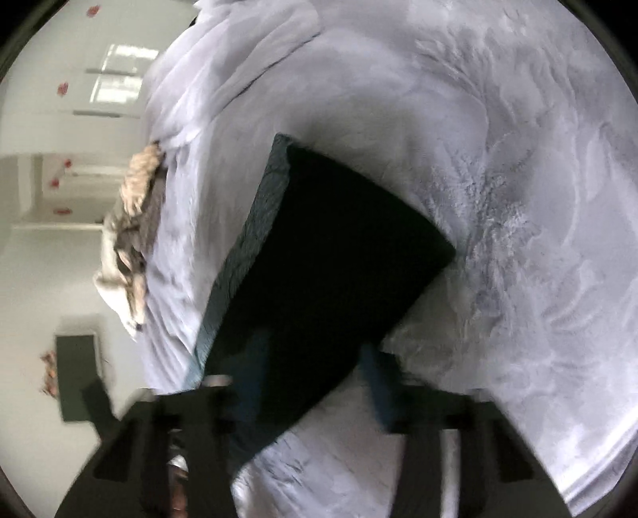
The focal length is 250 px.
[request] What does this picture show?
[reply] A folded dark garment with a grey patterned band lies on a rumpled pale bedspread, with dark gripper jaws at the edge of the view and a light-walled room beyond.
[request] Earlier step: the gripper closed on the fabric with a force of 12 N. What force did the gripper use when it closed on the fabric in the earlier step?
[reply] It used a force of 12 N.
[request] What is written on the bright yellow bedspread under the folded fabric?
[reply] The bedspread isn't yellow; it is a pale whitish-lavender, and no writing is visible on it.
[request] which is deeper pixel (224, 317) or pixel (279, 375)
Reply in plain English.
[reply] It's pixel (224, 317).
